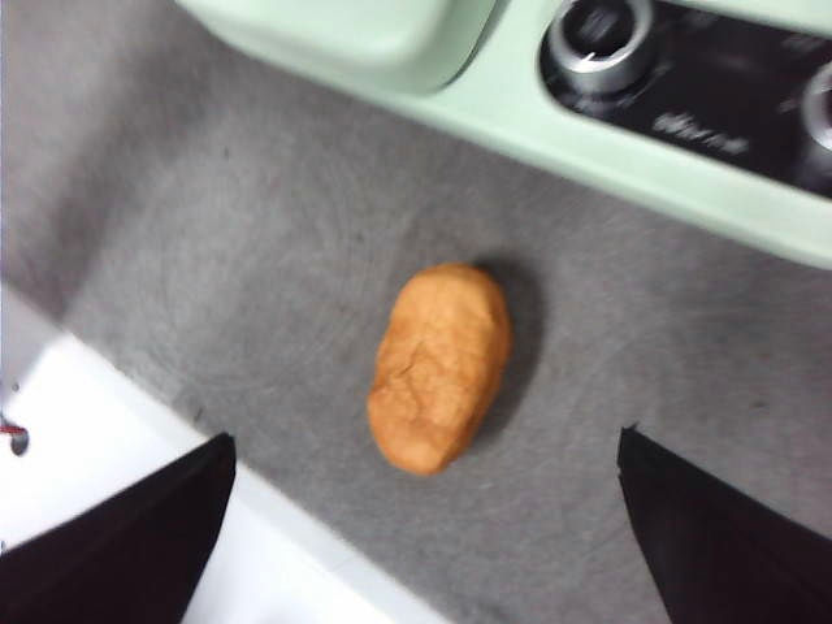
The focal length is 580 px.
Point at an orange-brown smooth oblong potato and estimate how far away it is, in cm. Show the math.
Location: (446, 345)
Edges: (404, 470), (472, 266)
Apparent size = √((472 − 404)² + (470 − 266)²) = 215 px
True size ≈ 9.1 cm
Depth = focal length × true size ÷ apparent size = 580 × 9.1 ÷ 215 = 24.5 cm
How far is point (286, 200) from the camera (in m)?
0.335
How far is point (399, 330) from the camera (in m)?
0.251
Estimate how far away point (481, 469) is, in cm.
27.6
